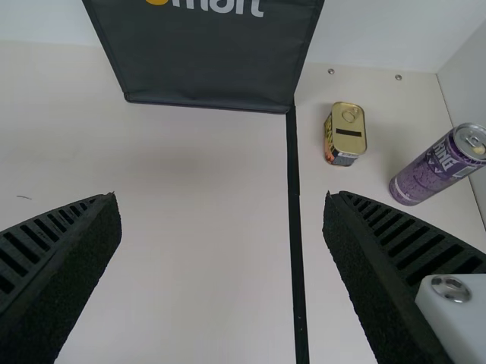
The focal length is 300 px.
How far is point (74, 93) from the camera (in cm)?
52.9
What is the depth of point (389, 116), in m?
0.560
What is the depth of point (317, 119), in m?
0.545
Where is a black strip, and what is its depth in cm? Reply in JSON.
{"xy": [295, 183], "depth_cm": 48.5}
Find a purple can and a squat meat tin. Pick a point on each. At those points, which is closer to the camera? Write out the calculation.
Purple can: at (429, 174), depth: about 40.4 cm
Squat meat tin: at (345, 136), depth: about 47.6 cm
Depths: 40.4 < 47.6
Closer to the camera: purple can
